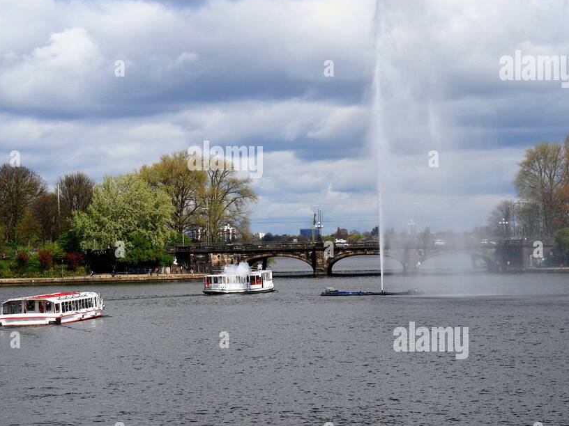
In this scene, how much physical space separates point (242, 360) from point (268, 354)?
9.08 feet

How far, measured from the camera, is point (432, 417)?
36.3 m

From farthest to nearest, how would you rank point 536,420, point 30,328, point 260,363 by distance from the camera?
point 30,328, point 260,363, point 536,420

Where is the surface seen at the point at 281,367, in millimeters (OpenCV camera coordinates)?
(-193, 8518, 49157)

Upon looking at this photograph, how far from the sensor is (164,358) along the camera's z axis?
5242 cm

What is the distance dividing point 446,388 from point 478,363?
7945 mm

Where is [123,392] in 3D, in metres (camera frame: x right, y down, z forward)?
(-7.56, 8.48, 41.42)

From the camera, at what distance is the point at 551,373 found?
151 ft

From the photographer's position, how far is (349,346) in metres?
56.9

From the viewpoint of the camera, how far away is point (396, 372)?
153ft

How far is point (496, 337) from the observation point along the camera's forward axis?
198 ft

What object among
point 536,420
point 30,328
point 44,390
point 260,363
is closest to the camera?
point 536,420

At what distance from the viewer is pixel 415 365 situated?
4902cm

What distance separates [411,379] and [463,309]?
37.7 metres

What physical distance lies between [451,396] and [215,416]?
11085mm

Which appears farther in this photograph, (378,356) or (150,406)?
(378,356)

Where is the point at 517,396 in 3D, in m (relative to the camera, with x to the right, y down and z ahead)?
(10.31, 8.14, 40.24)

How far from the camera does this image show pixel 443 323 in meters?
68.4

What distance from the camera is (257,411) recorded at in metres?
37.3

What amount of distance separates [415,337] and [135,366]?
65.0ft

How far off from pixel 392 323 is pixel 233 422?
1412 inches

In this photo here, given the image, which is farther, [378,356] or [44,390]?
[378,356]

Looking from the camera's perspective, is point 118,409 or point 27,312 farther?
point 27,312
